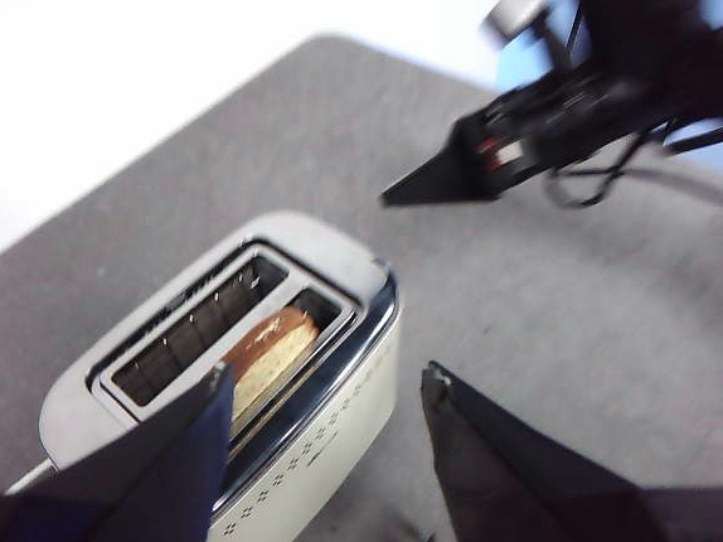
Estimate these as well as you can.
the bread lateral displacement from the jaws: 4 cm to the left
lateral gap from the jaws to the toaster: 2 cm to the left
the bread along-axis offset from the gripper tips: 19 cm
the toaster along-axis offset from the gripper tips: 19 cm
